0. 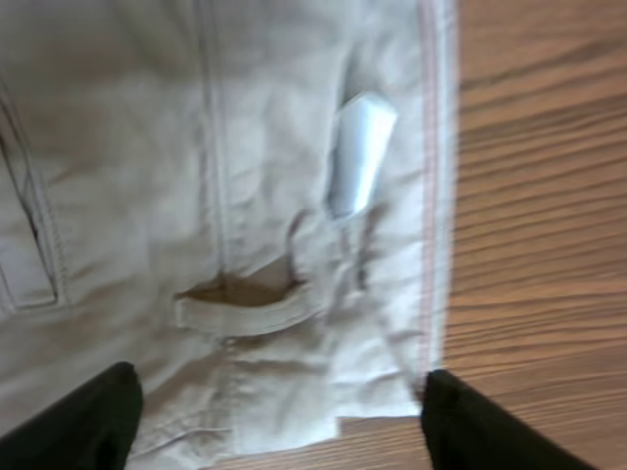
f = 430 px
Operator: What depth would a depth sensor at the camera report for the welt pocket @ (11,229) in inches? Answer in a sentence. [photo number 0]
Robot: Seen from the camera, the welt pocket @ (11,229) lies at a depth of 6.4in.
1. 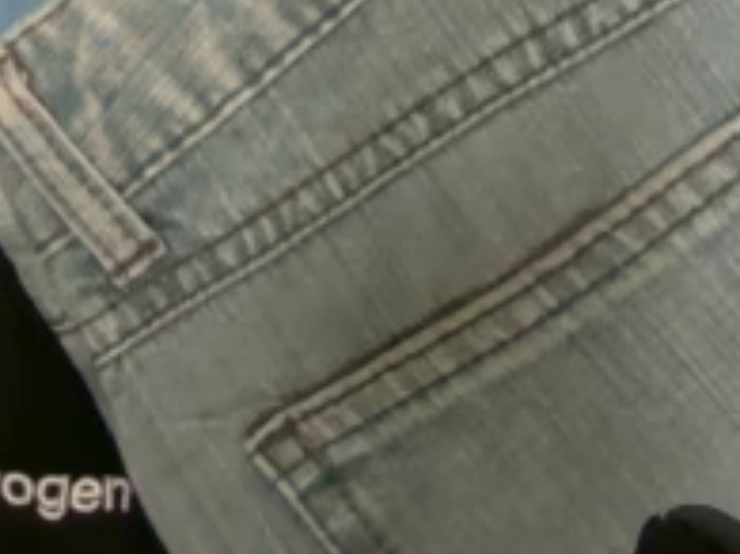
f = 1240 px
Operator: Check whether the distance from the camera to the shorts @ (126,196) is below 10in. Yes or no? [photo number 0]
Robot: Yes
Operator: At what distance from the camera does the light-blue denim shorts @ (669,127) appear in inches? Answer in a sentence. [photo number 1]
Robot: The light-blue denim shorts @ (669,127) appear at a camera distance of 9.5in.
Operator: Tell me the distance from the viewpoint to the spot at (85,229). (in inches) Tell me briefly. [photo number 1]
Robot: The spot at (85,229) sits 9.2in from the camera.
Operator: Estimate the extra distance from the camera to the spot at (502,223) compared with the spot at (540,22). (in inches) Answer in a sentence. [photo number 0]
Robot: Seen from the camera, the spot at (502,223) lies further off than the spot at (540,22) by about 1.3in.
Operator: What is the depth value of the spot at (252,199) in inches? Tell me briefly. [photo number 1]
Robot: The spot at (252,199) appears at a camera distance of 9.4in.
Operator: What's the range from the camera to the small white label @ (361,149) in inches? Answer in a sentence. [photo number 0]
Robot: Looking through the camera, the small white label @ (361,149) is about 7.2in away.
